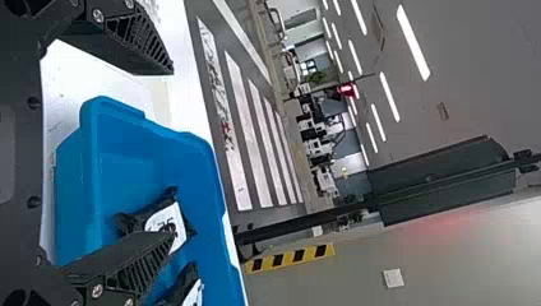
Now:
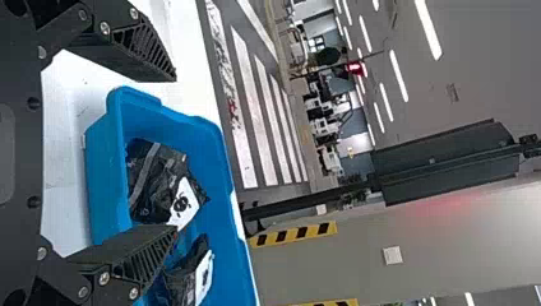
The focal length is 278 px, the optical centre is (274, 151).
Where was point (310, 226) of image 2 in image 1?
[307, 248]
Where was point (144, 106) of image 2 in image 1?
[126, 119]
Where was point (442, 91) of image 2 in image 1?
[432, 110]
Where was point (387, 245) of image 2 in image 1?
[387, 267]
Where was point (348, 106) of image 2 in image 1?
[341, 127]
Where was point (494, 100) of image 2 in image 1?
[484, 118]
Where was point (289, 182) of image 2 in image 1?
[284, 204]
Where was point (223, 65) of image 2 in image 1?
[217, 88]
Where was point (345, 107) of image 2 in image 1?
[338, 128]
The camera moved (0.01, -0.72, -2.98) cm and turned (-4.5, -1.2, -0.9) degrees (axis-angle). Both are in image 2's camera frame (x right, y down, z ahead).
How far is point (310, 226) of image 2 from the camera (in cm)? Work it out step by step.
In image 1: (307, 248)
Lens distortion: small
Without the rotation = (307, 248) rotated by (4.5, 1.2, 0.9) degrees = (311, 225)
Shift in x = 311 - 310 = 1 px, too small to triangulate
Estimated depth ≈ 240.7 cm
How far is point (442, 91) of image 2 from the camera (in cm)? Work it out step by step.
In image 1: (432, 110)
Lens distortion: small
Without the rotation = (432, 110) rotated by (4.5, 1.2, 0.9) degrees = (443, 89)
Shift in y = 89 - 91 = -2 px, too small to triangulate
Estimated depth ≈ 429.5 cm
